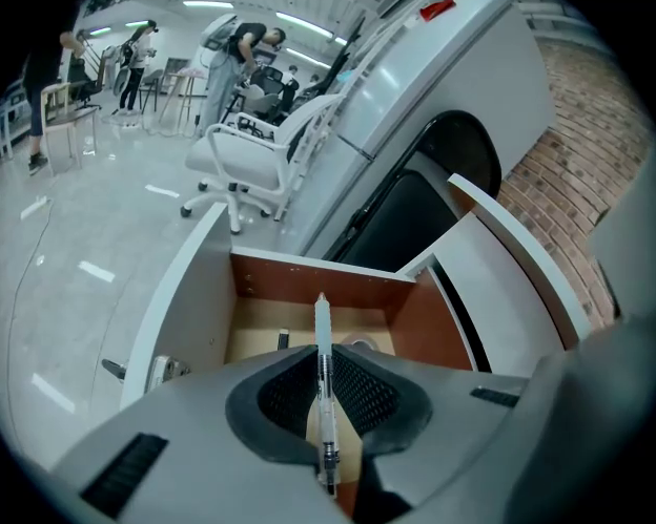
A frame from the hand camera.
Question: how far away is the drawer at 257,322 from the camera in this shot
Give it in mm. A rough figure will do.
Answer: 217

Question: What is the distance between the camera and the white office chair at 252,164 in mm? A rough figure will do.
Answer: 581

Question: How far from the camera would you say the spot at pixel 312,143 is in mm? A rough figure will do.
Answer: 771

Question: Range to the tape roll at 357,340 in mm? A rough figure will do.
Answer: 214

